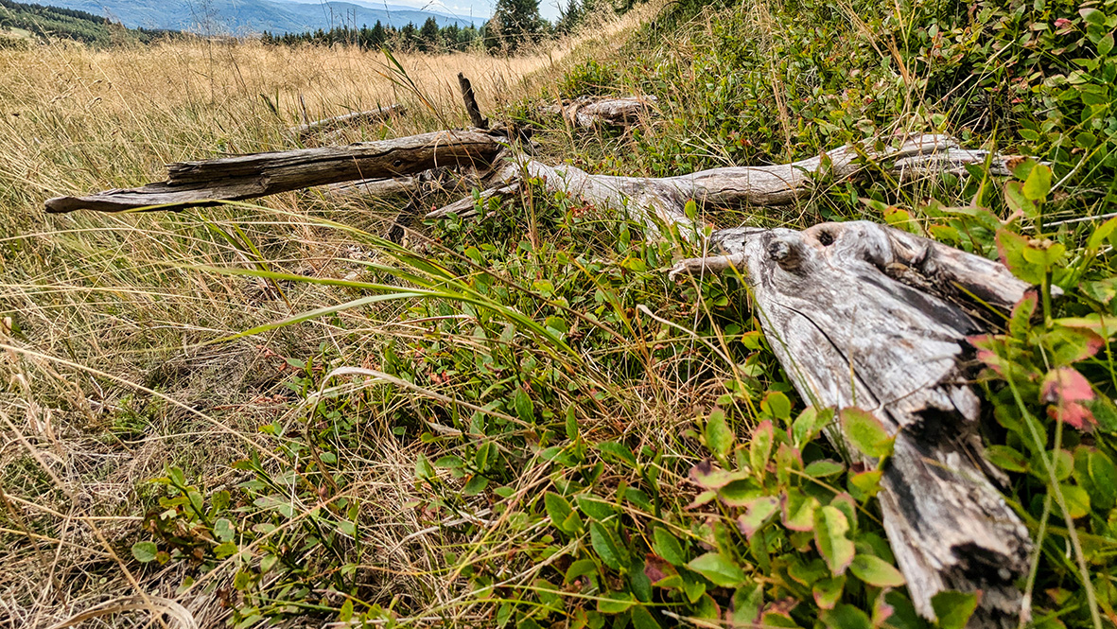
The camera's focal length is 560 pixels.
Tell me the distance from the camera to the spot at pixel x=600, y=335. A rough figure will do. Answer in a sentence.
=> The spot at pixel x=600, y=335 is at a depth of 750mm.
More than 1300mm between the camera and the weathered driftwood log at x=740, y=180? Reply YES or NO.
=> NO
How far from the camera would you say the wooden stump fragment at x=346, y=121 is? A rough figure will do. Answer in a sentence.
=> The wooden stump fragment at x=346, y=121 lies at roughly 1804mm from the camera.
